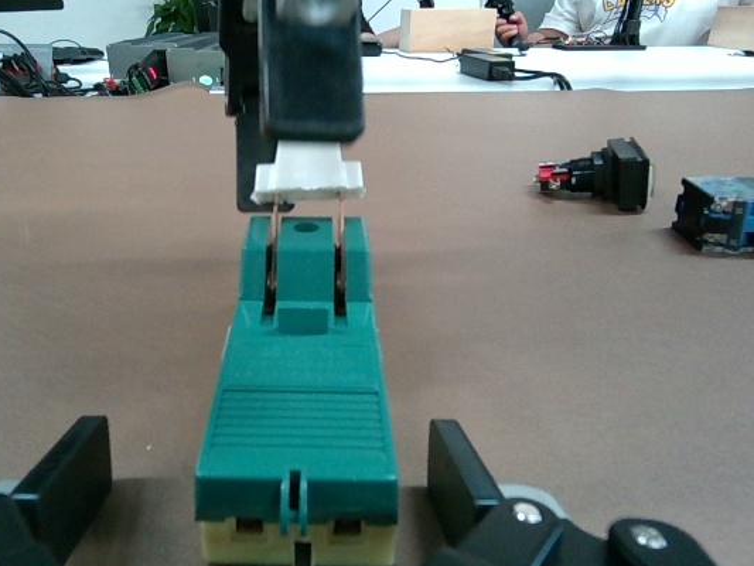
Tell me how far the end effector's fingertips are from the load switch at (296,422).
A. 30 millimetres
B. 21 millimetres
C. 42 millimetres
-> C.
